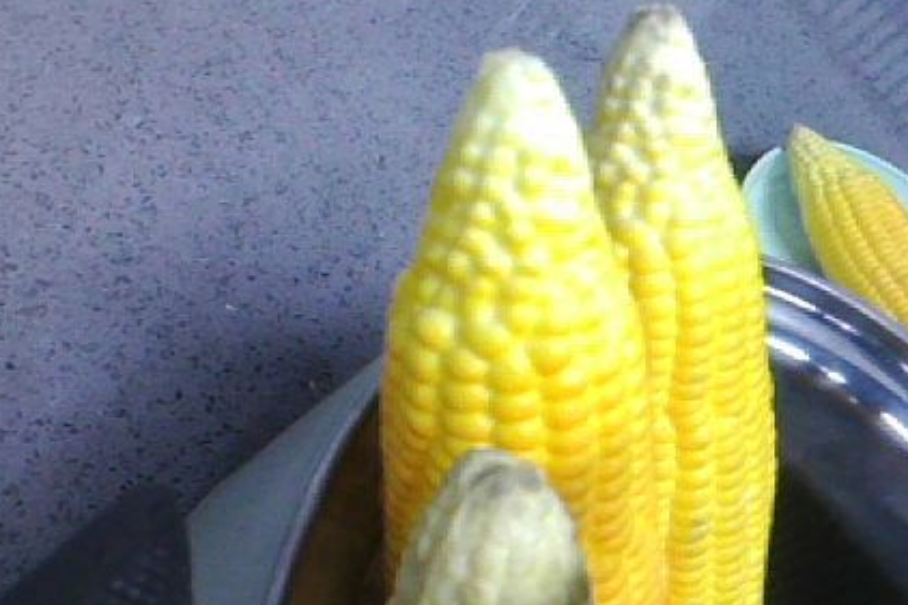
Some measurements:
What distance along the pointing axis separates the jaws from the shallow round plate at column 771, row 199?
36.7 cm

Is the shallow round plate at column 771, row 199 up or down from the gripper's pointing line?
down

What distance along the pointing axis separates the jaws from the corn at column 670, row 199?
6.5 cm

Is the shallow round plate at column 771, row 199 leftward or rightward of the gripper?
right

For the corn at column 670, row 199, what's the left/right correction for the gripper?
right by 3.3 cm

